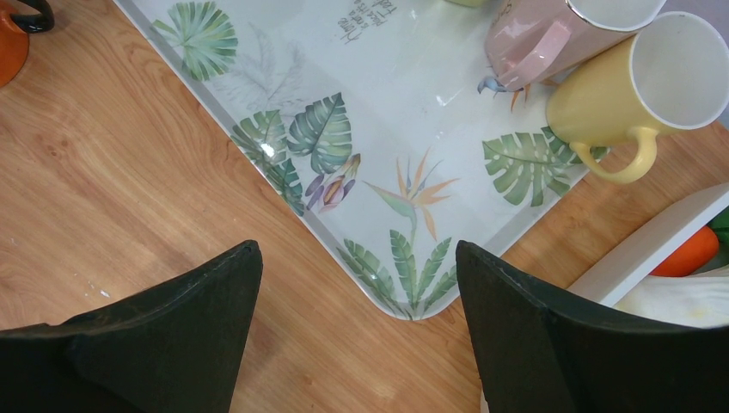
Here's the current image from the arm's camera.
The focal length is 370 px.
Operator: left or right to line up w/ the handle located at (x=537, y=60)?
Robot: right
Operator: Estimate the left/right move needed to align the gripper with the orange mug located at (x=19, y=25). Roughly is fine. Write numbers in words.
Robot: left twenty-six centimetres
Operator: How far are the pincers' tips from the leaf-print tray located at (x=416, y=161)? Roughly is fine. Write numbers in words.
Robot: nineteen centimetres
